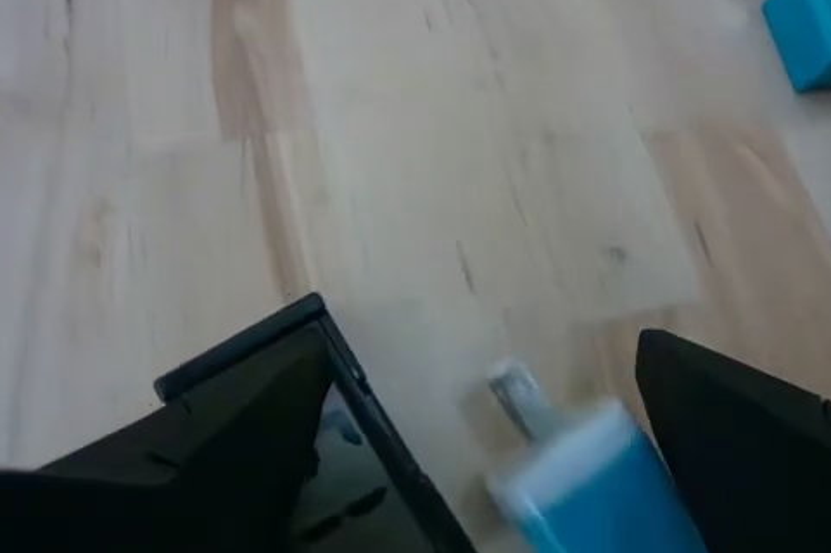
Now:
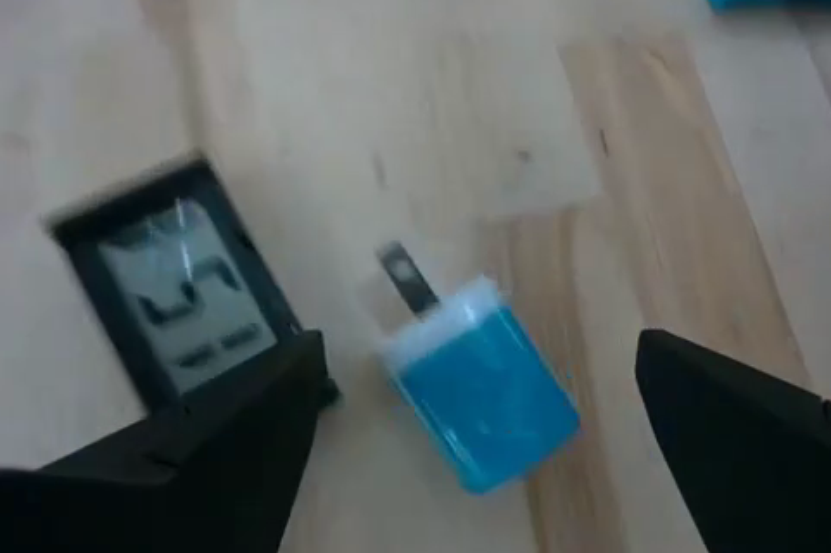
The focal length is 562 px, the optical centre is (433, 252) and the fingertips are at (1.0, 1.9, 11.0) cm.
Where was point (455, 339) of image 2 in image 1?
[590, 478]
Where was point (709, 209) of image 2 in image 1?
[822, 306]
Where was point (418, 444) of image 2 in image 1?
out of view
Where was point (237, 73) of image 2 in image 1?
[318, 184]
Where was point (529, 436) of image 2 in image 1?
out of view
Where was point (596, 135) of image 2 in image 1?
[692, 228]
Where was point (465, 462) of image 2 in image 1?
out of view
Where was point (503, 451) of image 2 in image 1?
out of view
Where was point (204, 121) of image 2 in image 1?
[286, 235]
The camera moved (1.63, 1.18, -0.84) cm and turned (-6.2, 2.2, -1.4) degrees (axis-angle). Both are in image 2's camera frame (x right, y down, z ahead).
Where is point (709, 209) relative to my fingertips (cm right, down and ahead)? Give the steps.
Same point in image 1: (822, 306)
Lens distortion: small
With the camera's turn undone = (822, 306) rotated by (6.2, -2.2, 1.4) degrees = (788, 253)
Parallax in x = 788 - 709 = 79 px
Pixels from centre = 788 - 433 = 355 px
Depth = (focal length * move right - pixels from centre * move ahead) / parallax = (562 * 1.63 - 355 * (-0.84)) / 79 = (916.06 - (-298.2)) / 79 = 1214.26 / 79 = 15.4 cm
Right of the camera = (x - centre x) * depth / focal length = (709 - 433) * 15.4 / 562 = 7.6 cm
Down from the camera = (y - centre y) * depth / focal length = (209 - 252) * 15.4 / 562 = -1.2 cm
Offset = (right, down, depth) - fingertips = (7.6, -1.2, 15.4) - (1.0, 1.9, 11.0) = (6.6, -3.1, 4.4) cm
Is that point where the fingertips would close? no
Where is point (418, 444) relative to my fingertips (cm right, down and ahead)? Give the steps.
Same point in image 1: out of view, so can't triangulate
Estimated depth ≈ 12.3 cm
Right of the camera = (x - centre x) * depth / focal length = (418 - 433) * 12.3 / 562 = -0.3 cm
Down from the camera = (y - centre y) * depth / focal length = (444 - 252) * 12.3 / 562 = 4.2 cm
Offset = (right, down, depth) - fingertips = (-0.3, 4.2, 12.3) - (1.0, 1.9, 11.0) = (-1.3, 2.3, 1.3) cm
Is that point where the fingertips would close? no
